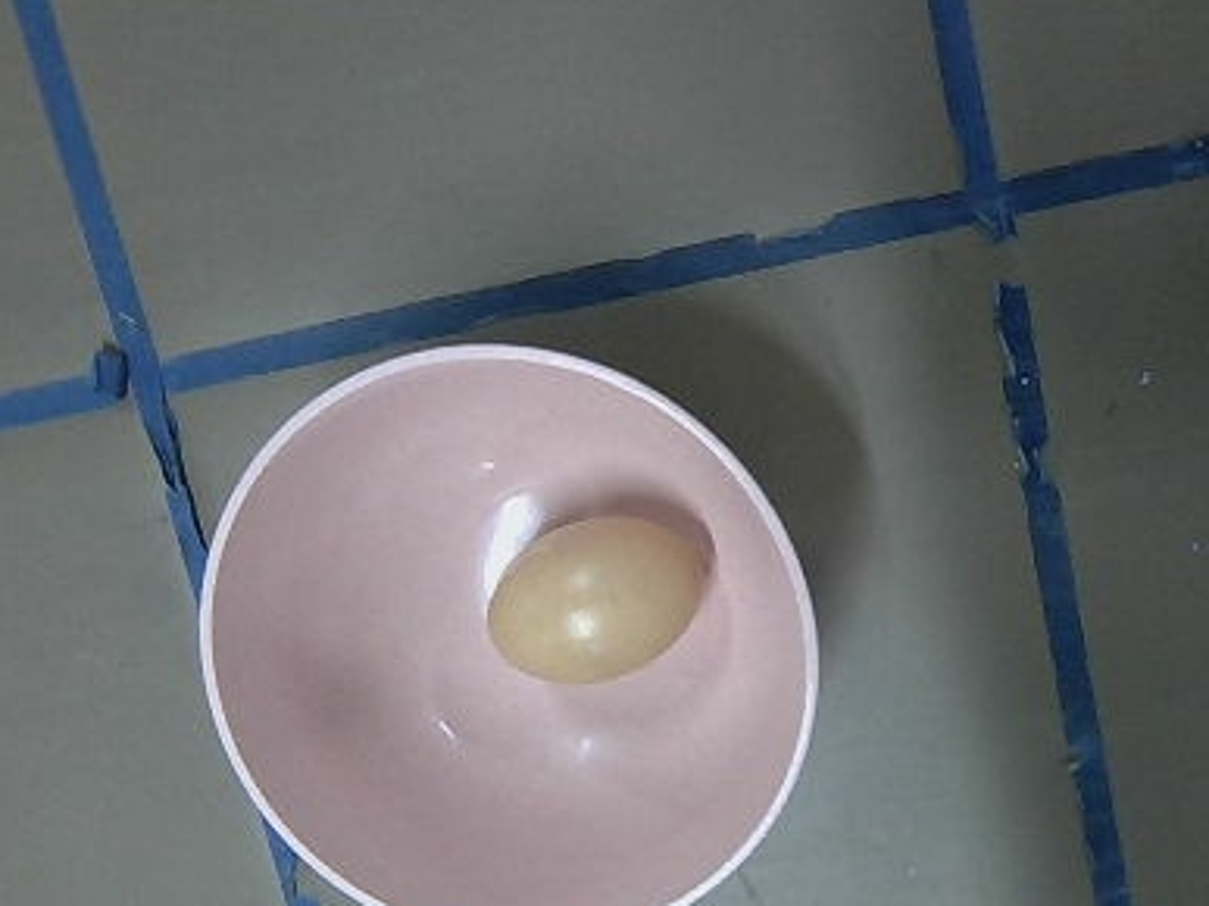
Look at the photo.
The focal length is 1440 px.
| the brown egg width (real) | 47 millimetres |
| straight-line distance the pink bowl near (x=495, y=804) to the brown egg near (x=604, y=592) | 72 millimetres |
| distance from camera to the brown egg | 372 millimetres |
